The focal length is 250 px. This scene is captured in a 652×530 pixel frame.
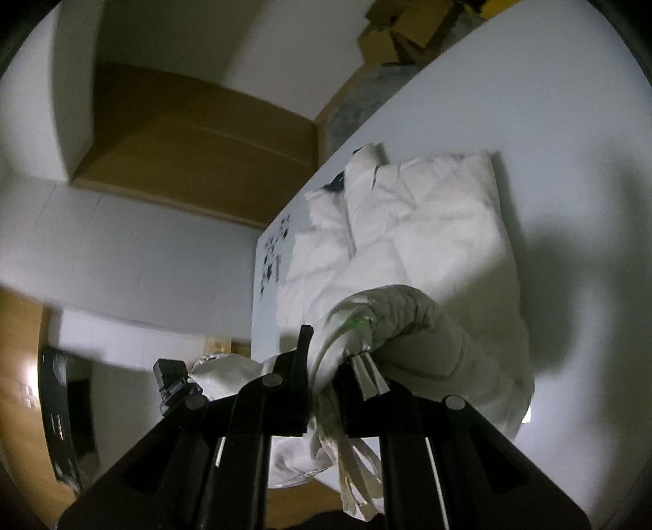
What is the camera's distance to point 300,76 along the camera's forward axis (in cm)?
136.1

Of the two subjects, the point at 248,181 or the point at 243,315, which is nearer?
the point at 243,315

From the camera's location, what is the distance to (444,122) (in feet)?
0.999

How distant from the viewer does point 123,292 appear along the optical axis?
69.5 cm

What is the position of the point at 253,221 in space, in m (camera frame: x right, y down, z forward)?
(-0.329, -0.209, 1.135)

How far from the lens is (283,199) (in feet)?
4.229

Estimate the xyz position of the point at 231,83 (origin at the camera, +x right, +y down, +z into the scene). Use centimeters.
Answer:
(-65.8, -131.0, 135.6)

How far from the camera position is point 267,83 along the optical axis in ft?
4.591

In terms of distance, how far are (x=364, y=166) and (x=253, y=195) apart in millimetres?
904

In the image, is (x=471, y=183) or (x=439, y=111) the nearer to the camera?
(x=471, y=183)

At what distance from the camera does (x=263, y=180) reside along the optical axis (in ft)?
4.137

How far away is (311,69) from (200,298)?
5.167 ft

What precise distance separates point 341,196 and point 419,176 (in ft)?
0.637

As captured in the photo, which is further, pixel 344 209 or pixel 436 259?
pixel 344 209

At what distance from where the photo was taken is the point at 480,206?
8.32 inches

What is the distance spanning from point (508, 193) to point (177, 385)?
589 millimetres

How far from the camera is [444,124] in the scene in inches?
11.99

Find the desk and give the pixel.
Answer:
(571, 204)
